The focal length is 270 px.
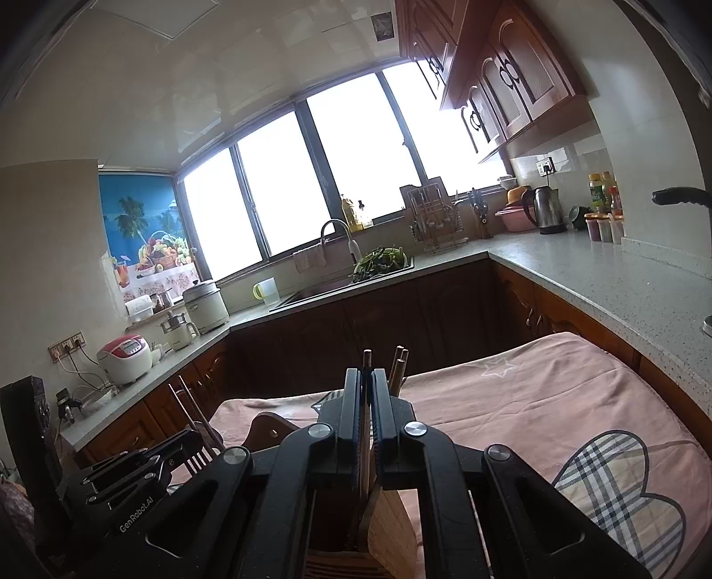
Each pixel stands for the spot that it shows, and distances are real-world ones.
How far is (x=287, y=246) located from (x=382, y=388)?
2.118m

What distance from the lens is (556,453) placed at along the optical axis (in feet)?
0.694

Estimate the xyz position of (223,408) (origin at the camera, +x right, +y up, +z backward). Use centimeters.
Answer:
(-33.9, -25.2, -57.5)

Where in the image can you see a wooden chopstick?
[366,356]

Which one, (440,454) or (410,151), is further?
(410,151)

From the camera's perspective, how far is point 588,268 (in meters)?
0.511

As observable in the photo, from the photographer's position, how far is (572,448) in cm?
20.3

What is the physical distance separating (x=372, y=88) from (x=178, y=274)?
84.53 inches

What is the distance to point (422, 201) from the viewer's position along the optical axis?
4.763ft

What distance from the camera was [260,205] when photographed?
2017 millimetres

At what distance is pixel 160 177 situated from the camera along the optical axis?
1.767m

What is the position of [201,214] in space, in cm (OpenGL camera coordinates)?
(-146.7, 82.8, -210.7)

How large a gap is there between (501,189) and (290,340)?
1.615m

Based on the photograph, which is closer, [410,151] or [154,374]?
[154,374]

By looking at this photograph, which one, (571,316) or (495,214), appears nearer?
(571,316)

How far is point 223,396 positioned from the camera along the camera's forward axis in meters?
1.262

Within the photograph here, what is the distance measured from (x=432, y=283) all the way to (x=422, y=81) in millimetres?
1513

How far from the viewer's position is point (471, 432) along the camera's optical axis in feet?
1.014
